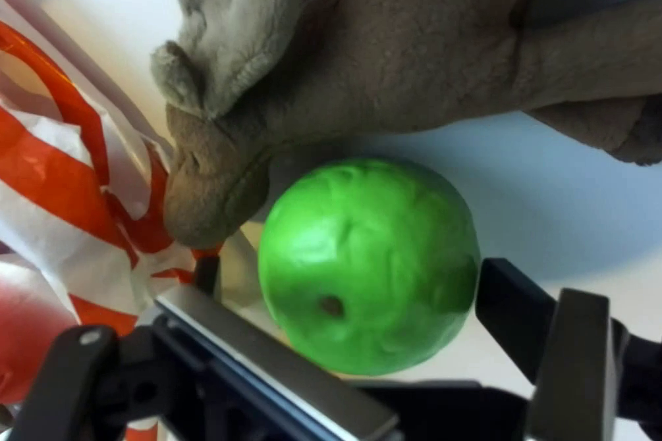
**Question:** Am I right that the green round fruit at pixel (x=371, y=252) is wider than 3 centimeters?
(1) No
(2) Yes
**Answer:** 2

